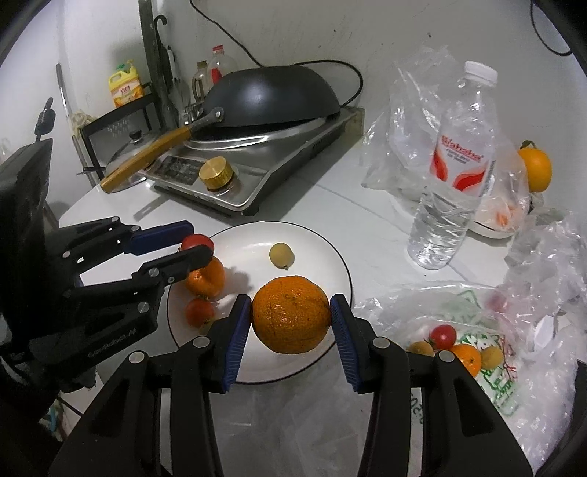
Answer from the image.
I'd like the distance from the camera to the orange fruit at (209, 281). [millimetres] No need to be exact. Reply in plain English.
In this image, the depth of the orange fruit at (209, 281) is roughly 201 mm.
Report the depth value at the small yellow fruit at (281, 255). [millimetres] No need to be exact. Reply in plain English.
The small yellow fruit at (281, 255) sits 232 mm from the camera.
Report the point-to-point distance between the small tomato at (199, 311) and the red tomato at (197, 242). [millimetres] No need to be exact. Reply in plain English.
The distance separating the small tomato at (199, 311) and the red tomato at (197, 242) is roughly 69 mm.
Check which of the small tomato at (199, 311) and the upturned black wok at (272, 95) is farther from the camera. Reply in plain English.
Seen from the camera, of the small tomato at (199, 311) and the upturned black wok at (272, 95) the further one is the upturned black wok.
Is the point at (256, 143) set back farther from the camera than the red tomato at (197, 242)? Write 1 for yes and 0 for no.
1
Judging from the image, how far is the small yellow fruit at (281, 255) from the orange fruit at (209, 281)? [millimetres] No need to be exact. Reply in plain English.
The small yellow fruit at (281, 255) and the orange fruit at (209, 281) are 77 mm apart.
